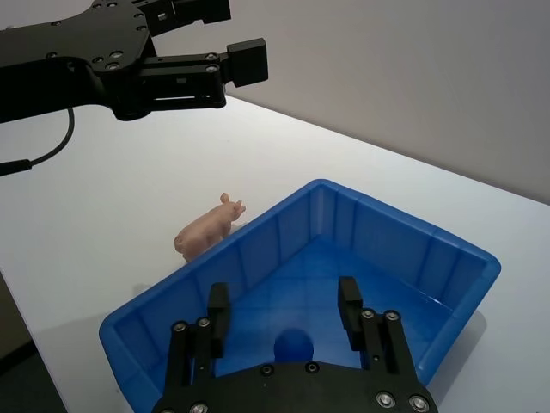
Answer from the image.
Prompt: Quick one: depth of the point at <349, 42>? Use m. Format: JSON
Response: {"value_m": 0.498}

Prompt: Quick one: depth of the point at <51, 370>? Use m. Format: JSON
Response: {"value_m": 0.284}

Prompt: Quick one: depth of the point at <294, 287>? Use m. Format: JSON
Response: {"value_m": 0.327}

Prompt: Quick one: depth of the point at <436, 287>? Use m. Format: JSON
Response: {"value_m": 0.297}

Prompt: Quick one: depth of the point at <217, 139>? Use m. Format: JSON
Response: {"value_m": 0.579}

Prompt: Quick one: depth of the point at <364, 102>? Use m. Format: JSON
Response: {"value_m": 0.528}

